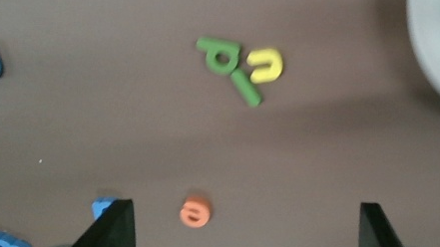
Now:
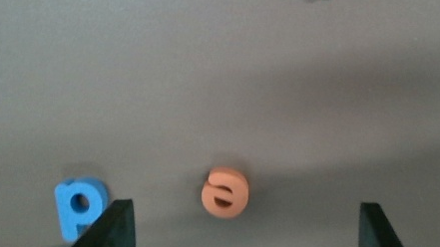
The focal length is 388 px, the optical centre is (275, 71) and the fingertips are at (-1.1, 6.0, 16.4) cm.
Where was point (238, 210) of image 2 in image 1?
[204, 223]
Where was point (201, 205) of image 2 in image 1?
[179, 220]
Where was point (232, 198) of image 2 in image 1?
[200, 216]
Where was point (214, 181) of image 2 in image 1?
[188, 205]
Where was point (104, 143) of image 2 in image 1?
[119, 179]
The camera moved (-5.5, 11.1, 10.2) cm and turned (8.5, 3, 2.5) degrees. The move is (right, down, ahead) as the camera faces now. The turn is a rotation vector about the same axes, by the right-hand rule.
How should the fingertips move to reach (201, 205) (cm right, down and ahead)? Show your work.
In image 1: (179, 220)
Lens distortion: small
With the camera's turn undone = (179, 220) rotated by (-8.5, -3, -2.5) degrees = (158, 298)
Disparity in y = 298 - 205 = 93 px
Pixels from centre = 298 - 71 = 227 px
Depth = (focal length × move down - pixels from centre × move ahead) / disparity = (388 × 11.1 - 227 × 10.2) / 93 = (4306.8 - 2315.4) / 93 = 1991.4 / 93 = 21.4 cm
Right of the camera ≈ -4.2 cm
Down from the camera ≈ 7.5 cm
From the fingertips = (right, down, depth) - fingertips = (-4.2, 7.5, 21.4) - (-1.1, 6.0, 16.4) = (-3.1, 1.5, 5.0) cm
Between the fingers? no
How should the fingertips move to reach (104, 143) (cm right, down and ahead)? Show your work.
In image 1: (119, 179)
Lens distortion: small
With the camera's turn undone = (119, 179) rotated by (-8.5, -3, -2.5) degrees = (92, 256)
Disparity in y = 256 - 143 = 113 px
Pixels from centre = 256 - 71 = 185 px
Depth = (focal length × move down - pixels from centre × move ahead) / disparity = (388 × 11.1 - 185 × 10.2) / 113 = (4306.8 - 1887) / 113 = 2419.8 / 113 = 21.4 cm
Right of the camera ≈ -9.6 cm
Down from the camera ≈ 4.1 cm
From the fingertips = (right, down, depth) - fingertips = (-9.6, 4.1, 21.4) - (-1.1, 6.0, 16.4) = (-8.5, -1.9, 5.0) cm
Between the fingers? no
